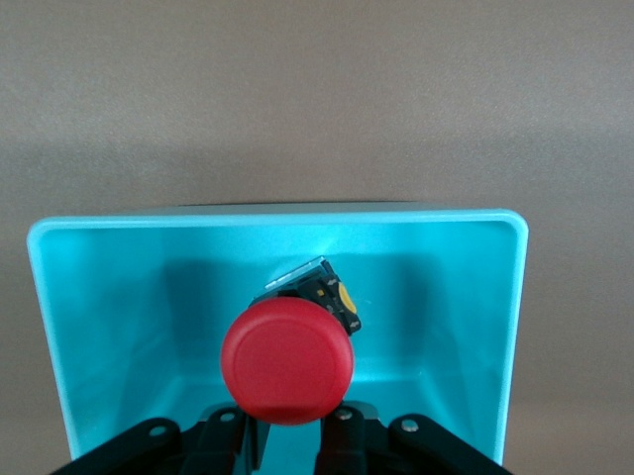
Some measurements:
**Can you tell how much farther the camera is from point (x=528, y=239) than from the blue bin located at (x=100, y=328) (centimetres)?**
5

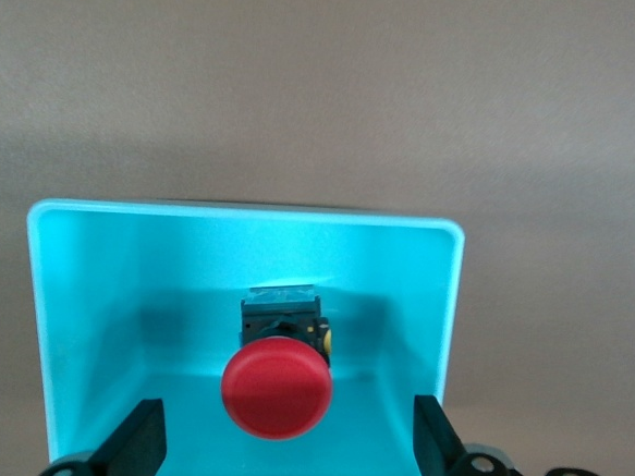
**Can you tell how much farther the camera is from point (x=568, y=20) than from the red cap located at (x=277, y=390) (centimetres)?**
6

